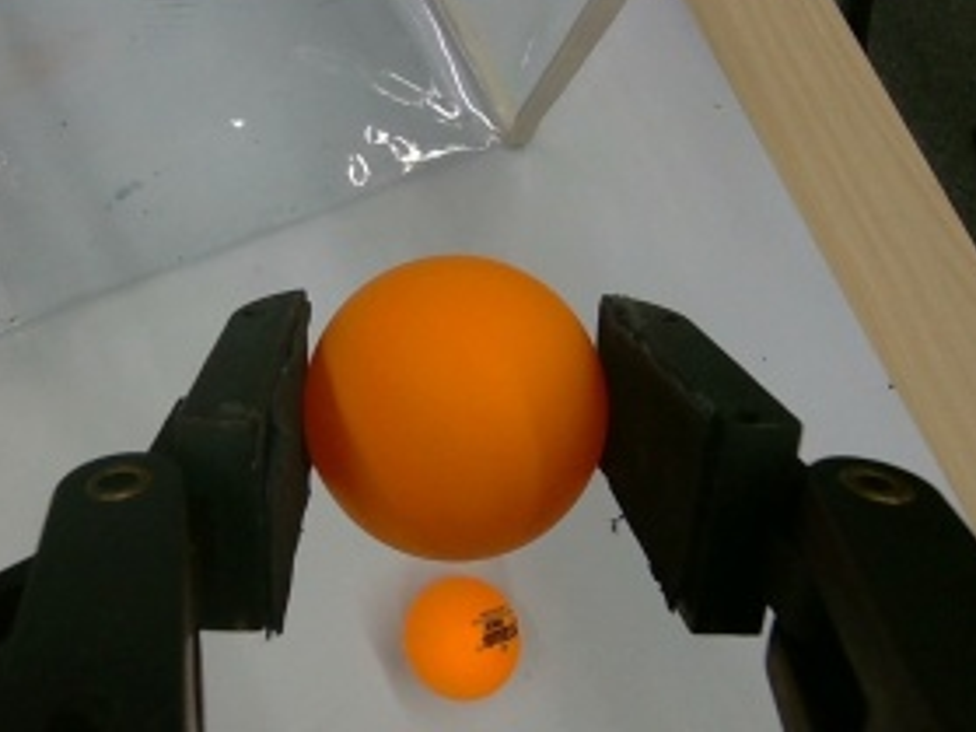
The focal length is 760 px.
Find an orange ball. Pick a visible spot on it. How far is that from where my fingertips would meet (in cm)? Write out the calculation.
Where the fingertips would meet: pixel (450, 355), depth ≈ 11.2 cm
Orange ball: pixel (456, 394), depth ≈ 8.1 cm
Forward = object depth − fingertip depth = 8.1 − 11.2 = -3.1 cm
Right of the fingertips ≈ -0.2 cm
Down from the fingertips ≈ 0.2 cm
Total distance = √(forward² + right² + down²) = √((-3.1)² + (-0.2)² + 0.2²) = 3.1 cm
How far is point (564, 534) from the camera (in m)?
0.289
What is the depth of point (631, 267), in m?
0.317
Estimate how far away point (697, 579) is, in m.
0.074
